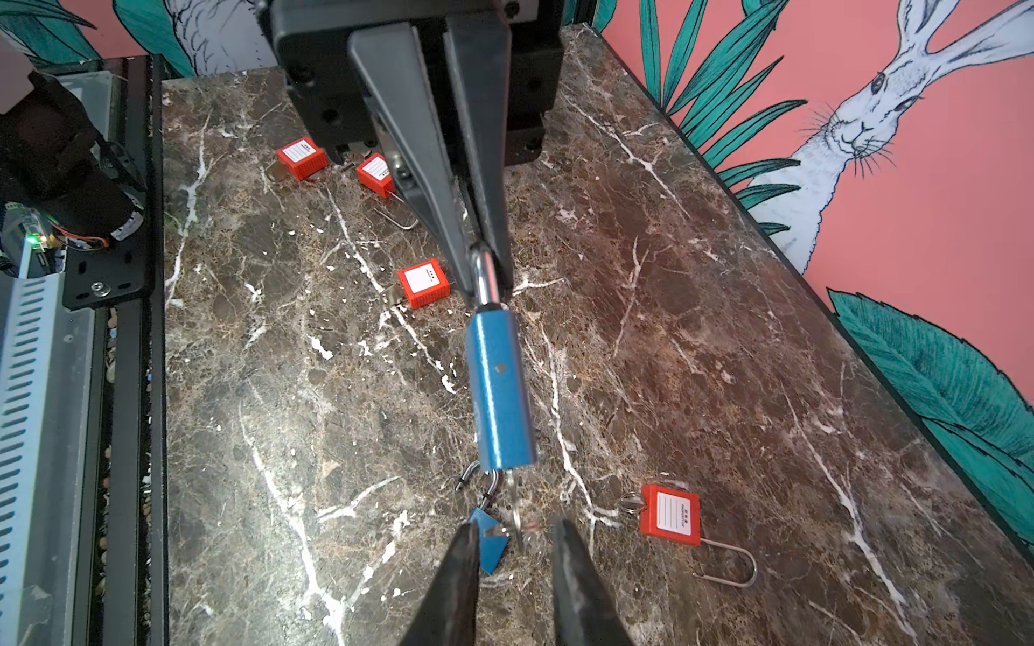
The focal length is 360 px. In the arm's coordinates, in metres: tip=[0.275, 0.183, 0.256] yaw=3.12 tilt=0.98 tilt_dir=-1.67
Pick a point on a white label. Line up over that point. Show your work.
White label: at (673, 507)
Spot straight below the gripper: (475, 545)
Gap right in the image ≈ 0.170 m
Gap up in the image ≈ 0.026 m
Image right, in the arm's axes = (cos(yaw), sin(yaw)) = (cos(3.12), sin(3.12)) = (-1.000, 0.022)
Image up, in the arm's axes = (-sin(yaw), cos(yaw)) = (-0.022, -1.000)
Move = gap right · image right + gap up · image up = 0.170 · (-1.000, 0.022) + 0.026 · (-0.022, -1.000) = (-0.171, -0.022) m
Target = tip + move = (0.275, 0.183) + (-0.171, -0.022) = (0.104, 0.161) m
Distance to move = √((-0.171)² + (-0.022)²) = 0.172 m
Lined up before the move (within 0.02 m)? 0.172 ≥ 0.02, so no
